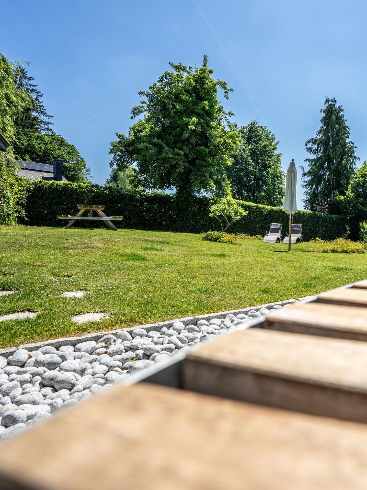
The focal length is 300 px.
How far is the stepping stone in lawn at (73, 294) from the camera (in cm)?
355.3
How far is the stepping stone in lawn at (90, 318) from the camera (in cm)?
291.8
